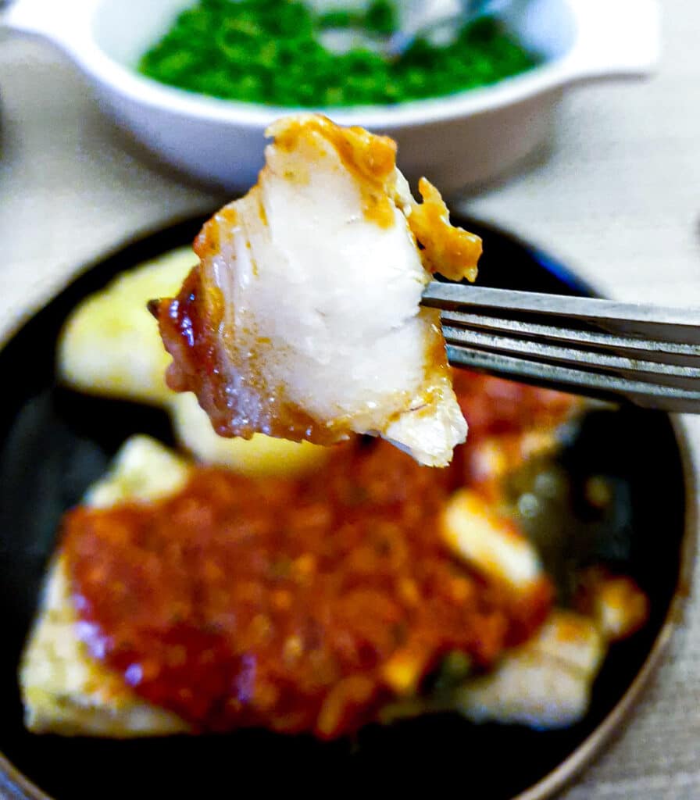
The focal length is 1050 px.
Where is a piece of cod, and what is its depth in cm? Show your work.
Location: (123, 711)
Edge pixels: (35, 623), (599, 663)
Apparent span = √((599 − 35)² + (663 − 623)²) = 565 px
Physical span ≈ 14.0 cm
Depth = focal length × physical span ÷ apparent span = 1050 × 14.0 ÷ 565 = 26.0 cm
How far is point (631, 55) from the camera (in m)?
0.312
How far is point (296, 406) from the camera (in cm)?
20.1
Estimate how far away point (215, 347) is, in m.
0.200
